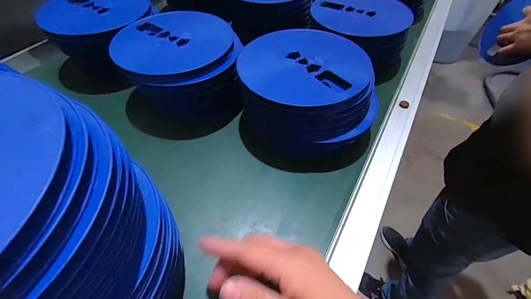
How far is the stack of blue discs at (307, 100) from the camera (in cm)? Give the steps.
Endpoints: (242, 94), (376, 94)
Actual size ≈ 19.0 cm
Size in pixels = 376 - 242 = 134 px
Focal length ≈ 270 px
Distance from the camera = focal length × actual size / size in pixels = 270 × 19.0 / 134 = 38.3 cm
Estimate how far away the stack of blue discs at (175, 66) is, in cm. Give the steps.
Endpoints: (108, 48), (241, 48)
Actual size ≈ 20.6 cm
Size in pixels = 241 - 108 = 133 px
Distance from the camera = focal length × actual size / size in pixels = 270 × 20.6 / 133 = 41.8 cm
